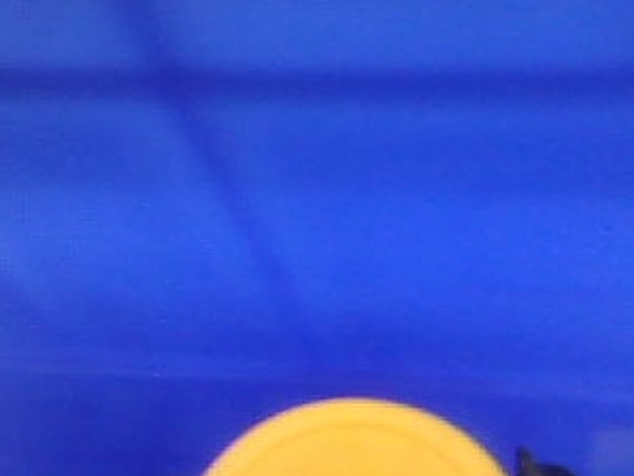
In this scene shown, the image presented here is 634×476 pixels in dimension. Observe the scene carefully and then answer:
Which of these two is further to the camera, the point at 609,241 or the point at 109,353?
the point at 109,353

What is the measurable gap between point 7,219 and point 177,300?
4.2 cm

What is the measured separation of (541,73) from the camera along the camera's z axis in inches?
5.73

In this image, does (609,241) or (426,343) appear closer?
(609,241)

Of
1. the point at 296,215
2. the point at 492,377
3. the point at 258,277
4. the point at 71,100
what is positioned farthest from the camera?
the point at 492,377

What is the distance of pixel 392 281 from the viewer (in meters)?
0.208

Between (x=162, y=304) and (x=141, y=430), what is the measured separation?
0.160ft

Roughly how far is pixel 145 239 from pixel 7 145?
1.37 inches

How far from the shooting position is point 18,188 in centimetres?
19.3

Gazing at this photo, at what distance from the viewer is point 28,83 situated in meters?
0.163

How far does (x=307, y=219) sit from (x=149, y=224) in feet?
0.103

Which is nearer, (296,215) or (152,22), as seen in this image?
(152,22)

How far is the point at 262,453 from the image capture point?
0.108m

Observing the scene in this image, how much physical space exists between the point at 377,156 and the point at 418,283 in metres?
0.046

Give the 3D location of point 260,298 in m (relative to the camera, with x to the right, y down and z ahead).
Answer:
(-0.012, 0.013, 0.223)

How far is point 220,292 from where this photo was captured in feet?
0.729

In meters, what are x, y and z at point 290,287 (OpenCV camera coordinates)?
(-0.005, 0.010, 0.216)

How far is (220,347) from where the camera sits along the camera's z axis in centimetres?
25.1

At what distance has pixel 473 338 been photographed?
0.228m

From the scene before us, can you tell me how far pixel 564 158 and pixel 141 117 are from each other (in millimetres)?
67

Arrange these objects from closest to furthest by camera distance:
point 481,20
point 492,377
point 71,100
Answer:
1. point 481,20
2. point 71,100
3. point 492,377

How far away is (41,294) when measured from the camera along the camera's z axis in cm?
23.5

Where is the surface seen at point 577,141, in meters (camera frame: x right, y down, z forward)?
(0.039, -0.015, 0.159)
